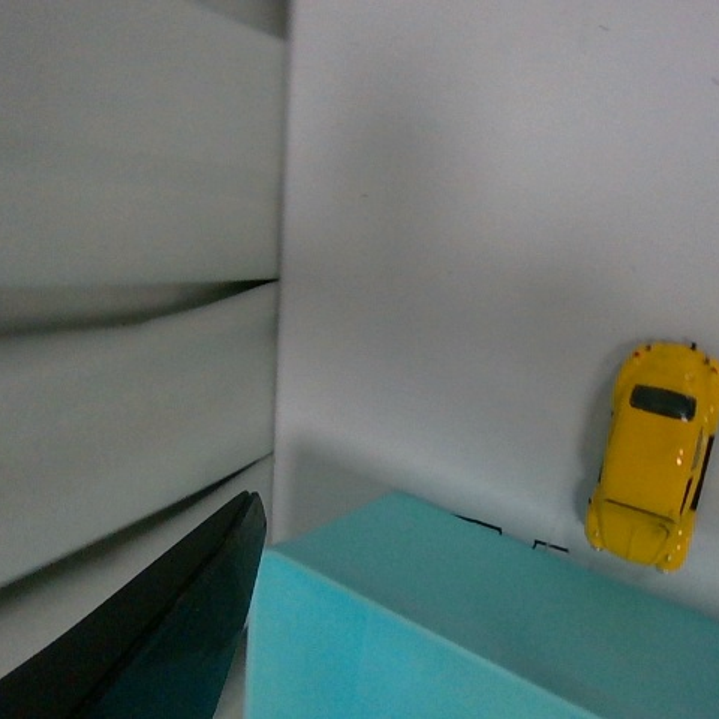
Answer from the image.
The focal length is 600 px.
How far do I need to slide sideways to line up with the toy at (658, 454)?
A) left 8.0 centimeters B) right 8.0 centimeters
B)
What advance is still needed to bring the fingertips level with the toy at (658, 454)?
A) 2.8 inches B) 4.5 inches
B)
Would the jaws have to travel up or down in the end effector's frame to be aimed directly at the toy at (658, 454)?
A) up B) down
B)
